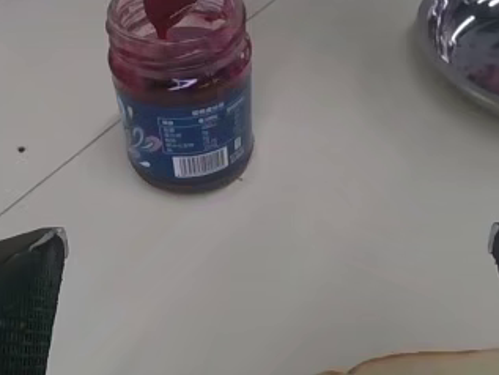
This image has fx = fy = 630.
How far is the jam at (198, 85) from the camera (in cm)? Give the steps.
Physical size ~ 5.2 cm
Edge pixels: (115, 88), (249, 84)
Size in the image = sqrt((249 - 115)**2 + (88 - 84)**2) = 134 px
Distance from the camera = focal length * physical size / size in the image = 630 * 5.2 / 134 = 24.4 cm
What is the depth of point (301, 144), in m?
0.297
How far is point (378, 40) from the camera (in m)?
0.350
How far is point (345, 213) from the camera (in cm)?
26.7
